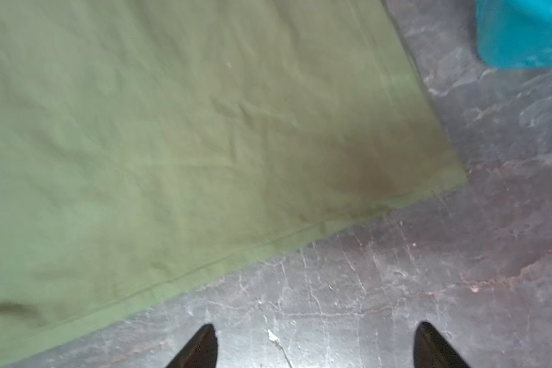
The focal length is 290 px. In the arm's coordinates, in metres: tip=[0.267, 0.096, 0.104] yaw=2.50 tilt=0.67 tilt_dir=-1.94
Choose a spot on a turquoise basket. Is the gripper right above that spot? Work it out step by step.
Turquoise basket: at (550, 21)
Spot straight below the gripper: (339, 287)
Offset right in the picture ≈ 0.078 m
Offset up in the picture ≈ 0.092 m
Picture right, in the arm's axes = (cos(yaw), sin(yaw)) = (cos(2.50), sin(2.50)) = (-0.801, 0.598)
Picture up, in the arm's axes = (-sin(yaw), cos(yaw)) = (-0.598, -0.801)
Move = offset right × picture right + offset up × picture up = 0.078 × (-0.801, 0.598) + 0.092 × (-0.598, -0.801) = (-0.117, -0.027) m
New position = tip + move = (0.267, 0.096) + (-0.117, -0.027) = (0.150, 0.069) m
Distance to move = √((-0.117)² + (-0.027)²) = 0.120 m
Lined up (within 0.02 m)? 0.120 ≥ 0.02, so no
